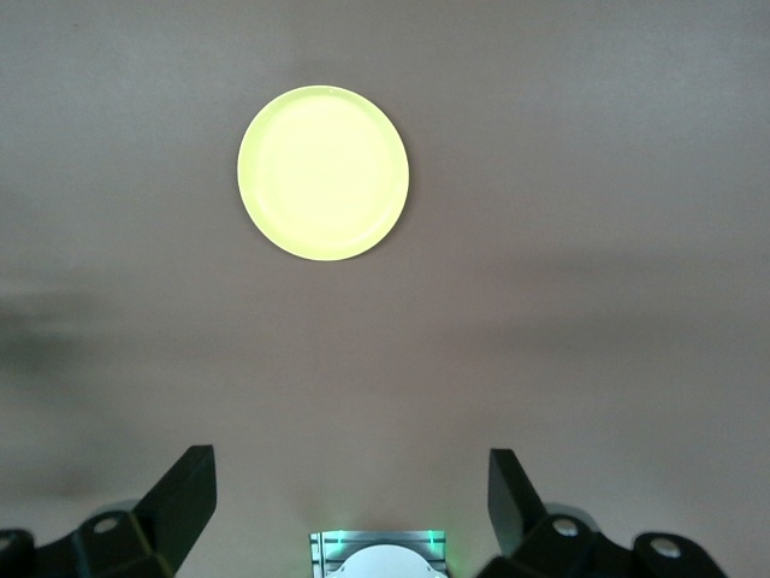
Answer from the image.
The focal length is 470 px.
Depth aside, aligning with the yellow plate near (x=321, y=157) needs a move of 5.8 cm left and 16.5 cm up.
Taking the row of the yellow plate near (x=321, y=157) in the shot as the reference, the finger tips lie below it.
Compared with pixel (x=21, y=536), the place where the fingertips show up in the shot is higher.
